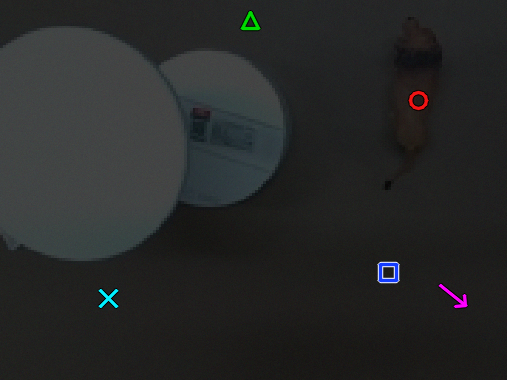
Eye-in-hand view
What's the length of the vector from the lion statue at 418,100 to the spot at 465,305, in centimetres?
17.7

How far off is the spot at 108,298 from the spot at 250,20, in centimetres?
25.5

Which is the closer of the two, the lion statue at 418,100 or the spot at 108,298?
lion statue at 418,100

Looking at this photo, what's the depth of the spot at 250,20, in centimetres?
57.7

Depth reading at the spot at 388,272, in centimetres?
58.9

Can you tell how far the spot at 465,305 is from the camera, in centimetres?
58.3

